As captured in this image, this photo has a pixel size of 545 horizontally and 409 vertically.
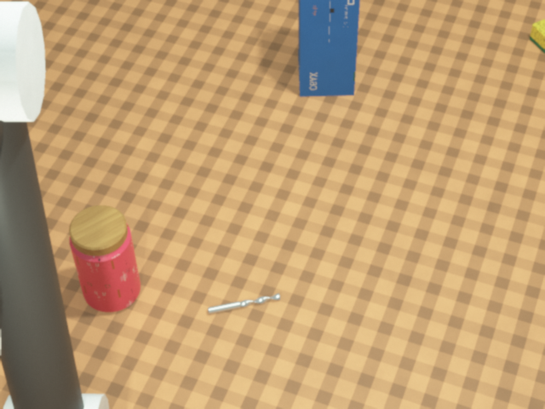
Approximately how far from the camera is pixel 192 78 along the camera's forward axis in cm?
150.2

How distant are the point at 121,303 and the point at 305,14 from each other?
1.434 feet

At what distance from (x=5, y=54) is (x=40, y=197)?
0.507 feet

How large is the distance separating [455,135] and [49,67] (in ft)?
1.901

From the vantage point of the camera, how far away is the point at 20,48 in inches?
28.00

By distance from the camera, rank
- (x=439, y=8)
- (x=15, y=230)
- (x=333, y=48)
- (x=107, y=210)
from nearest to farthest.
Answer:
(x=15, y=230) < (x=107, y=210) < (x=333, y=48) < (x=439, y=8)

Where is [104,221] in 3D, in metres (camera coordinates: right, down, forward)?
(-0.186, 0.018, 1.180)

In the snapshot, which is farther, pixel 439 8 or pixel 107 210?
pixel 439 8

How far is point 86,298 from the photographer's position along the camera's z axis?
4.083ft

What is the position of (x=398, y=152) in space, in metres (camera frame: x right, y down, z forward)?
(0.166, -0.068, 1.406)

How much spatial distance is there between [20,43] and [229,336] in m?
0.592

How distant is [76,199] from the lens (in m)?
1.363

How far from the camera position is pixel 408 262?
1.292 meters

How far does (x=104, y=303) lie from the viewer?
123.2cm

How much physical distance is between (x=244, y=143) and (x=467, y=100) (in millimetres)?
314

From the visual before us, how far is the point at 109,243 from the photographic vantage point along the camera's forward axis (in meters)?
1.160

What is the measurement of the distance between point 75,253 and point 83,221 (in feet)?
0.120

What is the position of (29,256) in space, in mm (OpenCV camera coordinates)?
(-189, 41, 830)

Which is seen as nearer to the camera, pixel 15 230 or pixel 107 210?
pixel 15 230

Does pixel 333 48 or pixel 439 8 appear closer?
pixel 333 48

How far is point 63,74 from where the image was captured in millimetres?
1512

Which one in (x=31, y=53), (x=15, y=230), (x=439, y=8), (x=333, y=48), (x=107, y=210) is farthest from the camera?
(x=439, y=8)

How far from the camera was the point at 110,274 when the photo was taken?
46.87 inches
